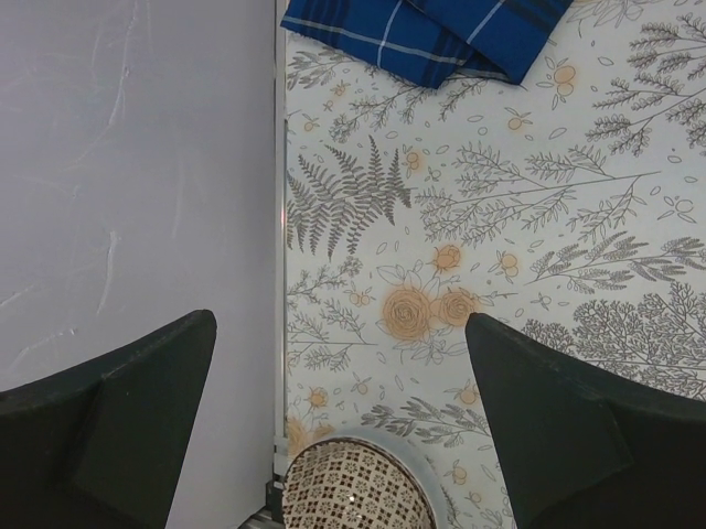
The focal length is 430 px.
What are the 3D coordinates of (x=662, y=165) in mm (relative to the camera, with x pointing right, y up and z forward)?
(197, 64, 264)

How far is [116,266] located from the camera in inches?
12.18

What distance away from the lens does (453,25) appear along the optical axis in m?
0.302

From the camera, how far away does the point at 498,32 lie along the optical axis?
29.1cm

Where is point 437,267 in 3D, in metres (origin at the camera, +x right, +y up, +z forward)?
(0.072, 0.001, 0.336)

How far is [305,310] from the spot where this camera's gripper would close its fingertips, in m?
0.252

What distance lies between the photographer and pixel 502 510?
0.315 m

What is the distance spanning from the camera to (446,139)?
0.330m

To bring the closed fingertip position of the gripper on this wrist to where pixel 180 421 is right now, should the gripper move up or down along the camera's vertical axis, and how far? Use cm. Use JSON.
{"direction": "down", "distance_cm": 2.5}

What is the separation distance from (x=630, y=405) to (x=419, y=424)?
0.294 meters

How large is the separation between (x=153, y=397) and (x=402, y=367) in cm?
27.0

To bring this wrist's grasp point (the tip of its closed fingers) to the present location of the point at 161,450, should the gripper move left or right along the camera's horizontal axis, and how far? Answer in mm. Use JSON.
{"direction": "left", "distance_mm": 45}

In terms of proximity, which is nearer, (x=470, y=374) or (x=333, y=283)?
(x=470, y=374)

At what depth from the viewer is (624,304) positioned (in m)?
0.275

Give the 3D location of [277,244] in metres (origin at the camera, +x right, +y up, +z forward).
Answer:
(-0.071, 0.026, 0.460)

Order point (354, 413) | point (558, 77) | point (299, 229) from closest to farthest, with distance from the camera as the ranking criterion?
1. point (558, 77)
2. point (354, 413)
3. point (299, 229)

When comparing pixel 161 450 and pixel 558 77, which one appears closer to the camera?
pixel 161 450

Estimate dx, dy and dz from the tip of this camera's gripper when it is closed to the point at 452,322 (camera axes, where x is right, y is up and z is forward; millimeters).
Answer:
(84, -23, 181)

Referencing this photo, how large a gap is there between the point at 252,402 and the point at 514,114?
353mm

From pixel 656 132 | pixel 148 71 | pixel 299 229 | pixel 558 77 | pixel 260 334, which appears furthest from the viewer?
pixel 260 334

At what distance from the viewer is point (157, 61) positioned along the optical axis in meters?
0.334

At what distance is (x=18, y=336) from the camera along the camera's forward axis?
25.6 centimetres

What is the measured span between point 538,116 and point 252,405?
0.364 m

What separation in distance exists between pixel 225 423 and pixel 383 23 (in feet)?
1.229

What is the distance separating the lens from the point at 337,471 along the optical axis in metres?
0.304

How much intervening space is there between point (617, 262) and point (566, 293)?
0.036 metres

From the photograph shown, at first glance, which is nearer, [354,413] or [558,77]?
[558,77]
